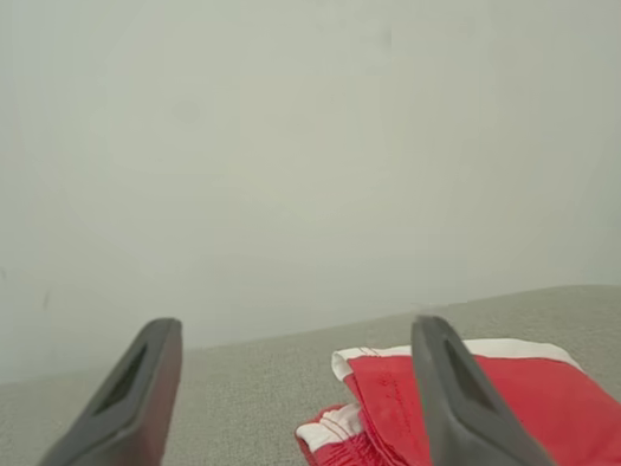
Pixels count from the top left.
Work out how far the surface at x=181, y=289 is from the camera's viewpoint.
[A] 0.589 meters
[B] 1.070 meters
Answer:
A
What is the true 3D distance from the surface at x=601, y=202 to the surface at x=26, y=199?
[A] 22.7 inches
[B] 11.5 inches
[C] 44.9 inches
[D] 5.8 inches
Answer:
A
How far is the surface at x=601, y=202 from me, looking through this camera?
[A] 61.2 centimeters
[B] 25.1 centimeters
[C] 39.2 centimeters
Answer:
A
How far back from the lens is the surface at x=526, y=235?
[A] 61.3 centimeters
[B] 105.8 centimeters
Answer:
A
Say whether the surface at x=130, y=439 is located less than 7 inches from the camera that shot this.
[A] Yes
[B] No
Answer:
A
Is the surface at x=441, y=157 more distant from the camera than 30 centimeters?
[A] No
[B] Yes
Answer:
B
